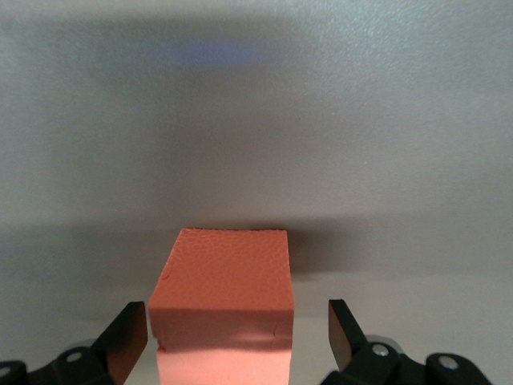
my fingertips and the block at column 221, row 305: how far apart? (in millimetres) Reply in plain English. The gap between the jaw tips and the block at column 221, row 305 is about 44 millimetres.
